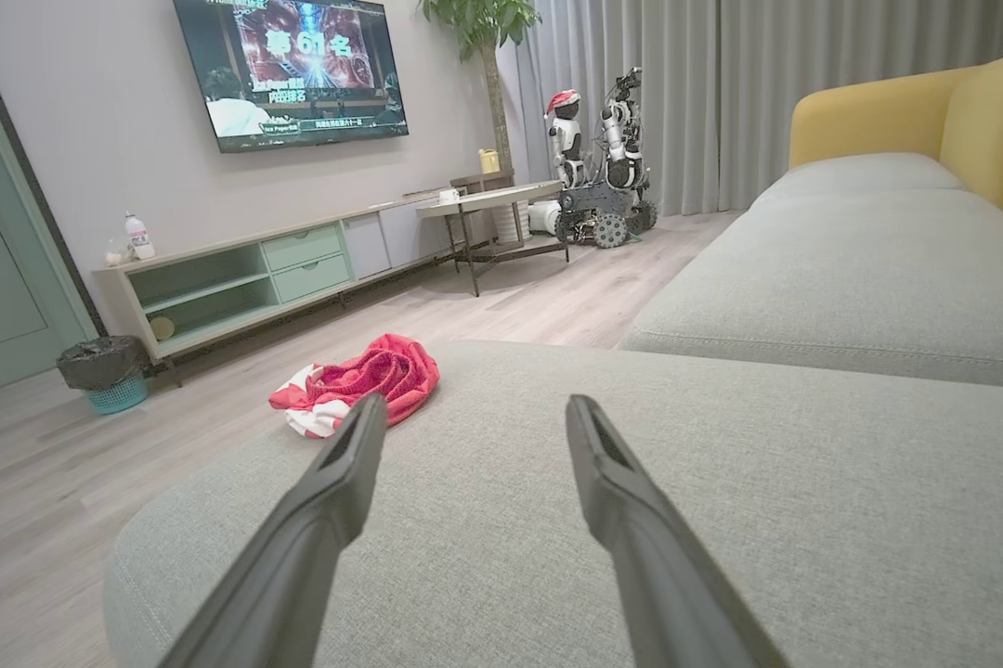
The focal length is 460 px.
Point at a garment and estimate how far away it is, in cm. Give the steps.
Pixel: (392, 369)
Opposite edges: (287, 420), (435, 361)
Span in the image = √((435 - 287)² + (420 - 361)²) = 159 px
Real span ≈ 16.2 cm
Distance from the camera = focal length × real span / span in the image = 460 × 16.2 / 159 = 46.9 cm
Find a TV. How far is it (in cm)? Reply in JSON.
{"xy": [293, 58], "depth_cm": 226.8}
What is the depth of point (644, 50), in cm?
319.9
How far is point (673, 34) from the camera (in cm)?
305.5
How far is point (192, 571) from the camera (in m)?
0.338
